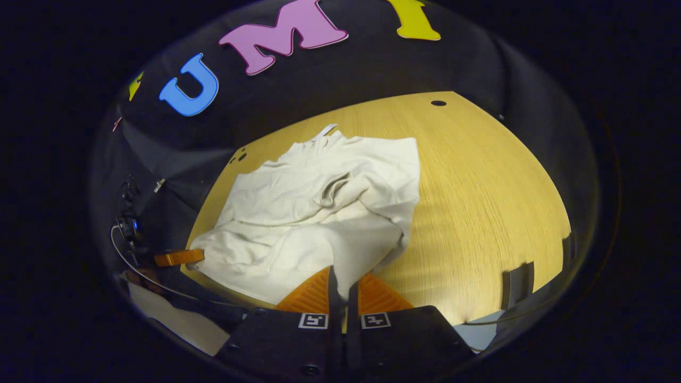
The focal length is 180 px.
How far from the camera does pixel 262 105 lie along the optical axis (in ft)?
1.732

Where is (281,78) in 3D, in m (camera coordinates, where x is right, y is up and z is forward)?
(-0.204, 0.450, 0.427)

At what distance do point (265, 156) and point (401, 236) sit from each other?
57.2cm

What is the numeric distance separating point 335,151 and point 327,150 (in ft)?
0.087

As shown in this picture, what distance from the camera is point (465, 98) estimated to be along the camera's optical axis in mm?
429

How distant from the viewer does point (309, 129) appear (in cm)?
59.2

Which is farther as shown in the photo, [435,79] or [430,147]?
[435,79]

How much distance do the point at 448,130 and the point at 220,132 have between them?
2.904 feet

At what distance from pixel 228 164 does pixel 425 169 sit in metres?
0.864

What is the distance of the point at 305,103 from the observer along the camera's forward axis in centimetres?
56.7

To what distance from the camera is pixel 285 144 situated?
58.6cm

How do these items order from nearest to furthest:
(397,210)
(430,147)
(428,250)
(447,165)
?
1. (428,250)
2. (397,210)
3. (447,165)
4. (430,147)

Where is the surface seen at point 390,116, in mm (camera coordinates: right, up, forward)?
(155, 285, 473)

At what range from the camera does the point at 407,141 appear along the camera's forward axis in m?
0.339

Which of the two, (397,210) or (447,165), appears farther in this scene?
(447,165)

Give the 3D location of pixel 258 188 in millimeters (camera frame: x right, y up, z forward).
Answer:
(-234, 23, 448)

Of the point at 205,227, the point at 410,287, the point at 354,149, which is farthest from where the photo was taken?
the point at 205,227

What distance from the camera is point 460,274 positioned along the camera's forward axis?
0.541 ft

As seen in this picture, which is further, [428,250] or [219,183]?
[219,183]

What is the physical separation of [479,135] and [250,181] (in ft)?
2.225

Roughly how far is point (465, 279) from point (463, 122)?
449 millimetres

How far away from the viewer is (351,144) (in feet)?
1.343

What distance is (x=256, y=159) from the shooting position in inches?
23.92
